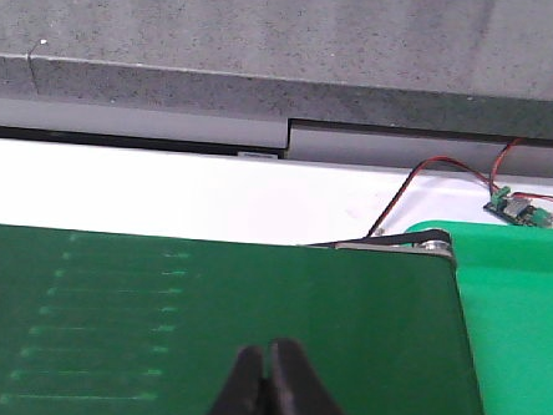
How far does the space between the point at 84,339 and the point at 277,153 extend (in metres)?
0.309

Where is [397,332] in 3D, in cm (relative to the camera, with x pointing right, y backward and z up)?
(7.1, -35.8, -7.3)

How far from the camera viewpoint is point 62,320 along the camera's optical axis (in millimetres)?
352

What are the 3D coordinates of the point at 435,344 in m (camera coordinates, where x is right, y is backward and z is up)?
(0.091, -0.353, -0.079)

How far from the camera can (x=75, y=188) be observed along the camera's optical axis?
0.546 meters

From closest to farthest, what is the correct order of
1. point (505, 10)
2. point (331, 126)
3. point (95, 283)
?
point (95, 283), point (331, 126), point (505, 10)

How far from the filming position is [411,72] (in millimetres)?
543

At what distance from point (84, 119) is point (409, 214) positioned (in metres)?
0.316

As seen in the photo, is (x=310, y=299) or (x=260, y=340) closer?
(x=260, y=340)

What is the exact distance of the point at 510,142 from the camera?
56.6cm

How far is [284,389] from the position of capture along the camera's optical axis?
92 mm

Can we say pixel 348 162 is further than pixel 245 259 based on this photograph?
Yes

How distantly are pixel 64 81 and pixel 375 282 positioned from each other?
33.1 cm

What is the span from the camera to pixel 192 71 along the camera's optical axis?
0.526m

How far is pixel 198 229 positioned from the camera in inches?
20.29

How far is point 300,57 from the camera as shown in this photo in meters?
0.555

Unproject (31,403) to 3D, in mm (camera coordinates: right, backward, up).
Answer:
(-126, -312, -101)

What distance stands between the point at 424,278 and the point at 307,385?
31.1 cm

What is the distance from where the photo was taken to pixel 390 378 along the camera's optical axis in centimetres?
33.5

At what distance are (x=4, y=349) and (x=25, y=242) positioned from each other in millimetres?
83

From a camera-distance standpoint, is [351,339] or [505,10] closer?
[351,339]

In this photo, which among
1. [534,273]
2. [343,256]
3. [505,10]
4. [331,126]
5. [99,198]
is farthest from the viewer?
[505,10]

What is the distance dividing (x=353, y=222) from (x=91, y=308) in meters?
0.250
